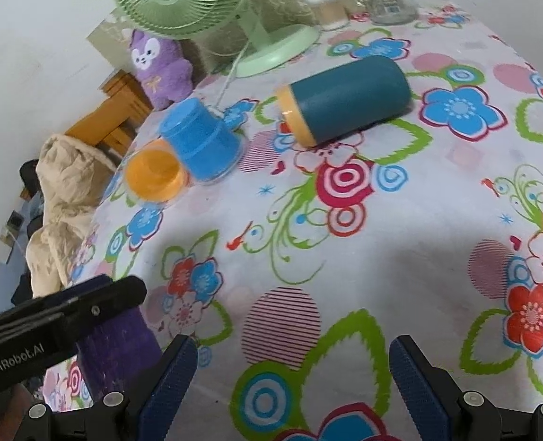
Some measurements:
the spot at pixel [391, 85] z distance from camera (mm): 208
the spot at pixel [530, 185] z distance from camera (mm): 142
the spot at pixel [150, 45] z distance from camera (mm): 501
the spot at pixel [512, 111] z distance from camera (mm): 179
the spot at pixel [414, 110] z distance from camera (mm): 233
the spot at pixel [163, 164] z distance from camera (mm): 349
